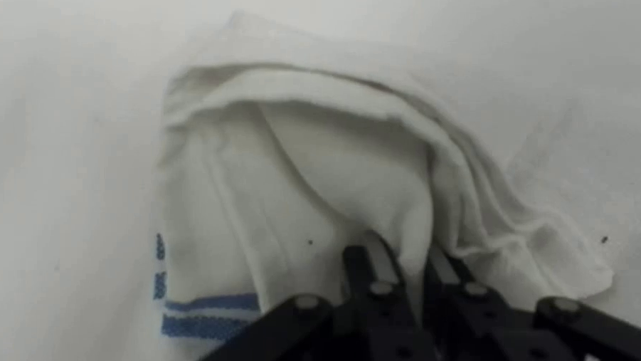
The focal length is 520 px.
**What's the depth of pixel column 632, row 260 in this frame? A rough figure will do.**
0.17 m

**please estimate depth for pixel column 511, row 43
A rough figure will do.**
0.18 m

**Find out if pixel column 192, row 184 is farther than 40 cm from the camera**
no

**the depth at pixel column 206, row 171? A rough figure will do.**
0.17 m

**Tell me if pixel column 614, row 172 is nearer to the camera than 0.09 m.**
no

